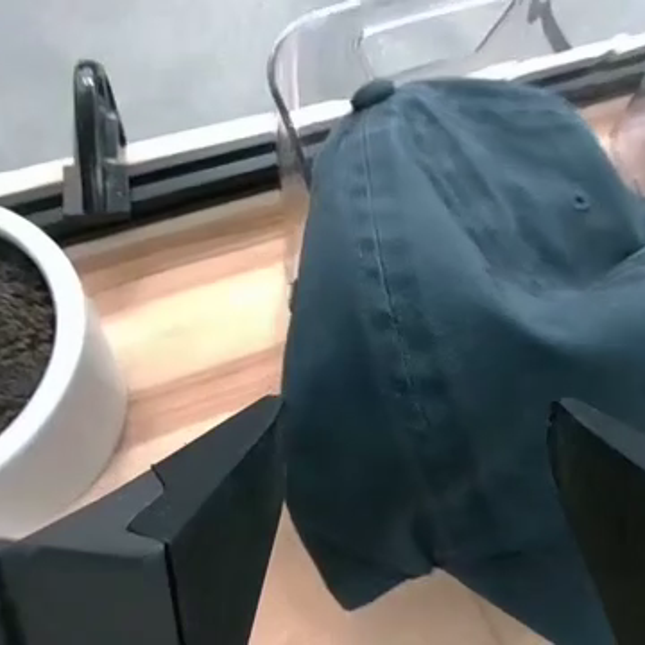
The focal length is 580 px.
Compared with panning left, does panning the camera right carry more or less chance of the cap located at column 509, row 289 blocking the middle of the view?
more
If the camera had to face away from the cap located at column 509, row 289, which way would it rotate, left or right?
left
